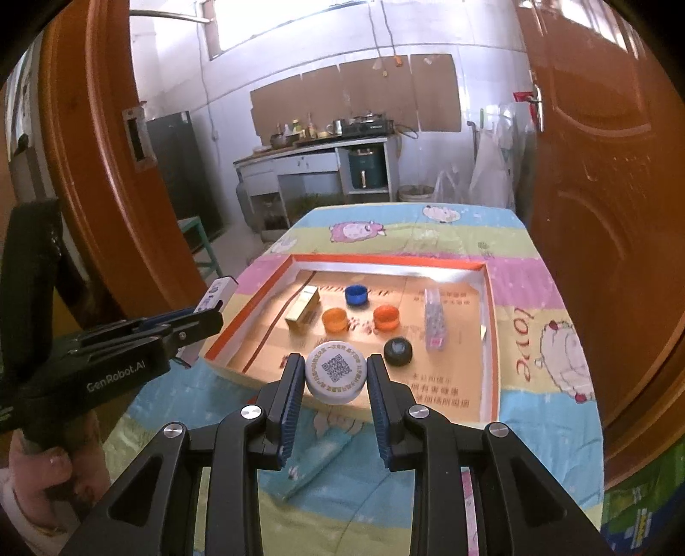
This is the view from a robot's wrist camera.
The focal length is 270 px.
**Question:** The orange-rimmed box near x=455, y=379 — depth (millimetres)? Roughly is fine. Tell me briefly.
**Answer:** Around 228 millimetres.

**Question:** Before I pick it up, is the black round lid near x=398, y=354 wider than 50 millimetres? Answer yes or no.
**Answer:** no

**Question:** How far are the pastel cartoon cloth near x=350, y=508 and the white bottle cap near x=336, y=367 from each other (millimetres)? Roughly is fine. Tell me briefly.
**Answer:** Just about 135 millimetres.

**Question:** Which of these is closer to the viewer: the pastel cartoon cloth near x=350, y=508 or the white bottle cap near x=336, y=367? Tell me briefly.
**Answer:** The white bottle cap is closer to the camera.

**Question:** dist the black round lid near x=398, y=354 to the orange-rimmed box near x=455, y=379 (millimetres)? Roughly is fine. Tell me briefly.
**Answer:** 63 millimetres or so.

